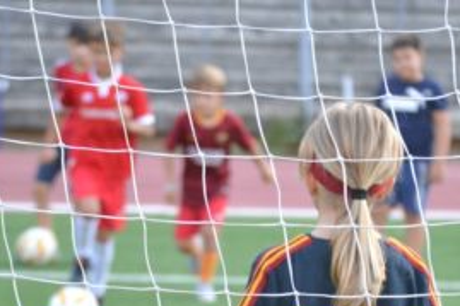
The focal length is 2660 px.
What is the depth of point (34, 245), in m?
19.469
